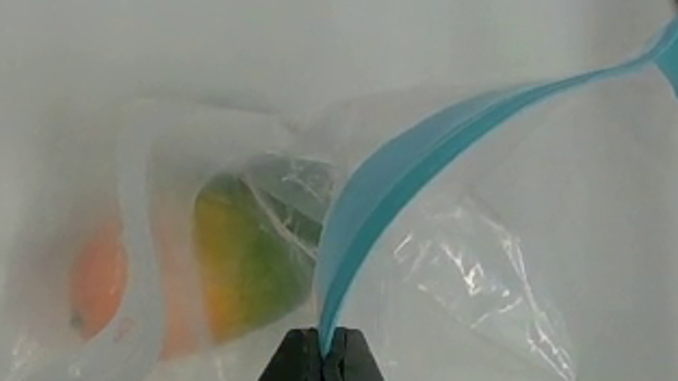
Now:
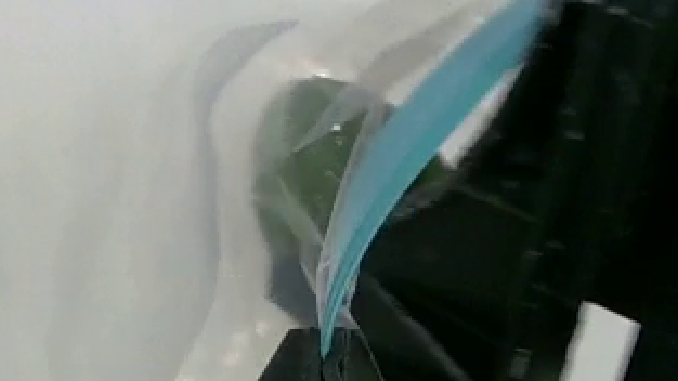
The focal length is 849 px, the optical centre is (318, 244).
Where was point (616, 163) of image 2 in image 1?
moved
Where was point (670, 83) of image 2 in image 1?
moved
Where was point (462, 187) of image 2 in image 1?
moved
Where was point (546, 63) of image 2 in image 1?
moved
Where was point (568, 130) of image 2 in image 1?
moved
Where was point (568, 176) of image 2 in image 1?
moved
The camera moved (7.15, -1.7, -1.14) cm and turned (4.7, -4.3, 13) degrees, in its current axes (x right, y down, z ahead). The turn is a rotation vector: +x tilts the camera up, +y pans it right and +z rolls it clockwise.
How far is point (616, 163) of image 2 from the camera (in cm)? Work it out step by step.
Match in image 1: it moved, so can't triangulate
Depth ≈ 12.0 cm
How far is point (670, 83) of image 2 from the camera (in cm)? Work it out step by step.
Match in image 1: it moved, so can't triangulate
Depth ≈ 12.1 cm
